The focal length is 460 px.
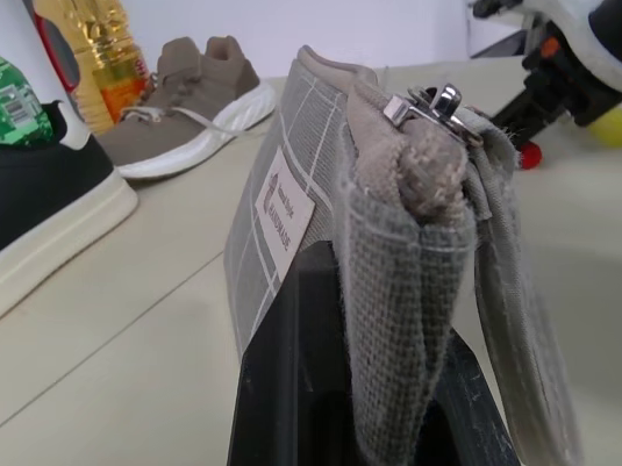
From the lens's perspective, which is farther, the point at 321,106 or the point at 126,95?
the point at 126,95

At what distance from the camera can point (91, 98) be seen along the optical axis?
19.92 inches

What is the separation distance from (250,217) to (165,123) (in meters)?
0.321

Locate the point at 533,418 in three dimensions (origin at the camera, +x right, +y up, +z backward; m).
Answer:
(0.042, -0.035, -0.089)

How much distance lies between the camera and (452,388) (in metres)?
0.063

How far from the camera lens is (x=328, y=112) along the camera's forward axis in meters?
0.129

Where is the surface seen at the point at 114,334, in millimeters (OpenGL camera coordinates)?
(-113, -58, -263)

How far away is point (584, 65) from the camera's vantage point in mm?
269

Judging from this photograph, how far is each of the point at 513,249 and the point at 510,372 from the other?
0.075ft

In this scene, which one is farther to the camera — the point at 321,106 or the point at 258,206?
the point at 258,206

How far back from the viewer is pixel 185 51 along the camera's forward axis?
1.553 feet

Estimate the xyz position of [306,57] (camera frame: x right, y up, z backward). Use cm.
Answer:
(-0.2, 6.3, -16.3)

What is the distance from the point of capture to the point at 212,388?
208 millimetres

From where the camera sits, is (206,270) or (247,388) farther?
(206,270)

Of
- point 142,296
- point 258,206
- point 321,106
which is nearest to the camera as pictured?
point 321,106

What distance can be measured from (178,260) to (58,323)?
0.273ft

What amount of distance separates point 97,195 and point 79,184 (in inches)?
0.70

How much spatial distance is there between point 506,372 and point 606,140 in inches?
12.08

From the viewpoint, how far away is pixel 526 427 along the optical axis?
3.58 inches

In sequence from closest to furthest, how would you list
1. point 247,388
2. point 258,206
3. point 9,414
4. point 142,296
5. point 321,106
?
point 247,388
point 321,106
point 258,206
point 9,414
point 142,296

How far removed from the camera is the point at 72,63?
0.505 m

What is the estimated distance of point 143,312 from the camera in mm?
274

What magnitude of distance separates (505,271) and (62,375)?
0.790 ft
